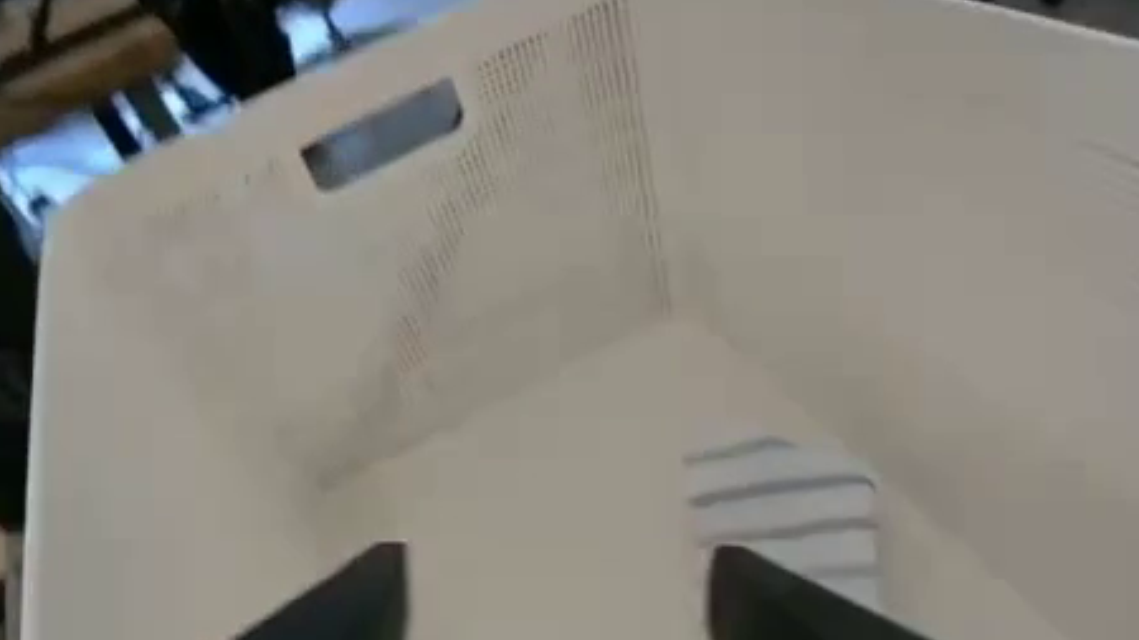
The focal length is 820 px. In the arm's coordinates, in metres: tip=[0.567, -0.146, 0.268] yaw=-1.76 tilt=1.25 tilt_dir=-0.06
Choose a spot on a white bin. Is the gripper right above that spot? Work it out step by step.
White bin: pixel (869, 216)
Where the gripper would land: below the image
Gap right in the image ~ 0.109 m
Gap up in the image ~ 0.219 m
Image right, in the arm's axes = (cos(yaw), sin(yaw)) = (cos(-1.76), sin(-1.76)) = (-0.188, -0.982)
Image up, in the arm's axes = (-sin(yaw), cos(yaw)) = (0.982, -0.188)
Move = gap right * image right + gap up * image up = 0.109 * (-0.188, -0.982) + 0.219 * (0.982, -0.188) = (0.195, -0.148) m
New position = tip + move = (0.567, -0.146) + (0.195, -0.148) = (0.762, -0.294) m
Length of the move = sqrt(0.195**2 + (-0.148)**2) = 0.245 m
Lined up (within 0.02 m)? 0.245 >= 0.02, so no
